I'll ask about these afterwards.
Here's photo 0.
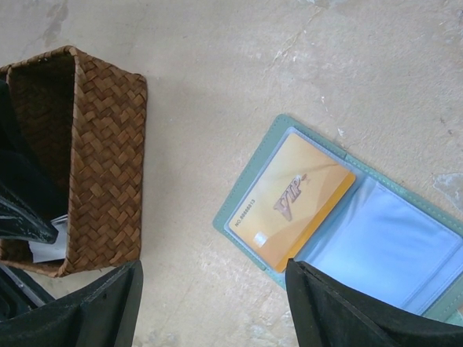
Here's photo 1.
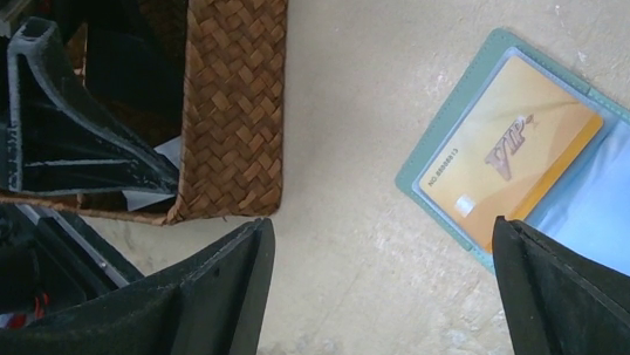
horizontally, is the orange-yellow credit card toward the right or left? right
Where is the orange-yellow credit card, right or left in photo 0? right
